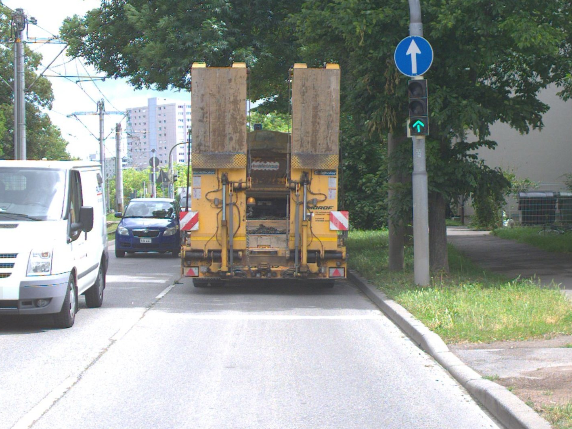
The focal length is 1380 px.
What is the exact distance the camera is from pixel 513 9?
19606 mm

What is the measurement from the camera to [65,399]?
10.4 metres

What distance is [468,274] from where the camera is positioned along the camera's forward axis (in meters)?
22.6

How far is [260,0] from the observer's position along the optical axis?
28468 mm

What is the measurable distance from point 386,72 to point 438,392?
11.3m

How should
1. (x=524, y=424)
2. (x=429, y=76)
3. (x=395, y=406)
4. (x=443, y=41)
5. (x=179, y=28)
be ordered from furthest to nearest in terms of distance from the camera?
1. (x=179, y=28)
2. (x=443, y=41)
3. (x=429, y=76)
4. (x=395, y=406)
5. (x=524, y=424)

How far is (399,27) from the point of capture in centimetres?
2170

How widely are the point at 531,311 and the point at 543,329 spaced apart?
40.6 inches

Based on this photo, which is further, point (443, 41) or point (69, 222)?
point (443, 41)

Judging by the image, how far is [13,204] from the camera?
17287mm

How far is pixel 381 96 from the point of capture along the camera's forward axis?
2170cm

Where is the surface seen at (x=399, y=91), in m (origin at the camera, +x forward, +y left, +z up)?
(21.64, -1.78, 1.91)

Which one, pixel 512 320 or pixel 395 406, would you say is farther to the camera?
pixel 512 320

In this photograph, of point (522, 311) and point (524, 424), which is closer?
point (524, 424)

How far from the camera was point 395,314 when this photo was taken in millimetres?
17818

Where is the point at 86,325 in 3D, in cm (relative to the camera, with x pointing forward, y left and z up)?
(1617, 233, -129)

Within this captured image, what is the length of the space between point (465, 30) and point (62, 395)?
1173 centimetres

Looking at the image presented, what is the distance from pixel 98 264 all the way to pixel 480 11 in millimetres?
7203

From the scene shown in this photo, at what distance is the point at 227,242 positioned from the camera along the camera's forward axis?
2043 cm

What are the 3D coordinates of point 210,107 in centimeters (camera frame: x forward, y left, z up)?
(2031, 111, 157)

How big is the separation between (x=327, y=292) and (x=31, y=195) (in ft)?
19.7

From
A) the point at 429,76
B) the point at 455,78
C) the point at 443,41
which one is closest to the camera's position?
the point at 429,76

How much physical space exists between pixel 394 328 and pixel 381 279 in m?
6.71
